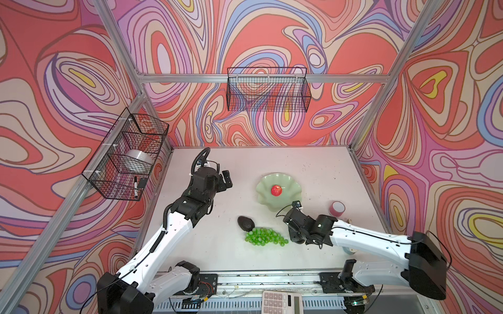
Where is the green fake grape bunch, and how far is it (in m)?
(259, 236), 0.837 m
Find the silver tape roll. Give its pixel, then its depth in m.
(145, 158), 0.748 m
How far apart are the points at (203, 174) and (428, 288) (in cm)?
60.0
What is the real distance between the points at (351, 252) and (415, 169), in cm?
43.5
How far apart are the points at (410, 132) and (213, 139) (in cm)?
101.6
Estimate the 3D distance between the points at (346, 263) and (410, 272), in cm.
30.9
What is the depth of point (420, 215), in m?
0.773
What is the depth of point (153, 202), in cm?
103.9
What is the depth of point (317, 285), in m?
0.755
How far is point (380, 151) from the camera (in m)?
1.016
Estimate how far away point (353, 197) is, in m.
1.013
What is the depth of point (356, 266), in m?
0.658
